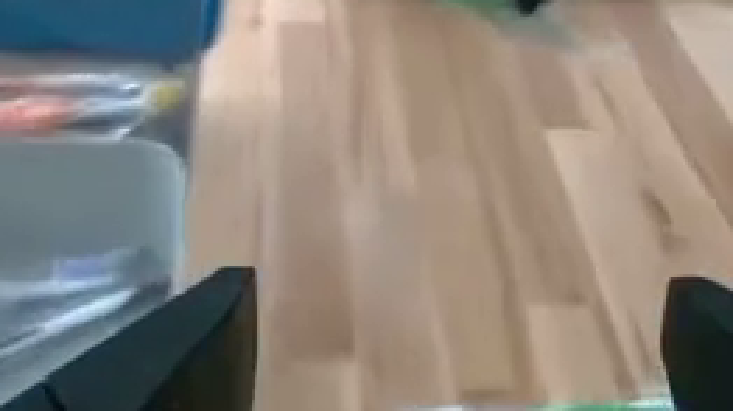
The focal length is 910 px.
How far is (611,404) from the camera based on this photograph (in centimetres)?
42.2

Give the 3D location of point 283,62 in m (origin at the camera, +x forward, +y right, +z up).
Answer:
(0.603, -0.055, 0.095)

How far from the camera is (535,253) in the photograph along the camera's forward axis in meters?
0.49

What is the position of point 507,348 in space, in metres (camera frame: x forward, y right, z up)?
(0.443, 0.069, -0.069)

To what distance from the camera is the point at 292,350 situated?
0.43 metres

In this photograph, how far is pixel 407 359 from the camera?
43.3 cm

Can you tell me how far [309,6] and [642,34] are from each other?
24.9 cm

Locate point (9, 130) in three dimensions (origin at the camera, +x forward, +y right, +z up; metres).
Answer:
(0.459, -0.180, 0.038)

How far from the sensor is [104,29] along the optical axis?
58.3cm

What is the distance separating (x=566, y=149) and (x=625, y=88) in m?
0.09

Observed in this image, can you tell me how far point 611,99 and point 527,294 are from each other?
196mm

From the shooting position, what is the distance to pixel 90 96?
0.50m

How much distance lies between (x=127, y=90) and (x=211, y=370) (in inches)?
17.75

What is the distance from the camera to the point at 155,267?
437mm

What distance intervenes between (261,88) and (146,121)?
10.6 centimetres

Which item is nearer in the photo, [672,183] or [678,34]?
[672,183]

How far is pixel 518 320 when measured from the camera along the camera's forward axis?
0.46m

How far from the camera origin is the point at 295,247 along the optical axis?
0.48m

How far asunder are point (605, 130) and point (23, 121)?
1.143ft
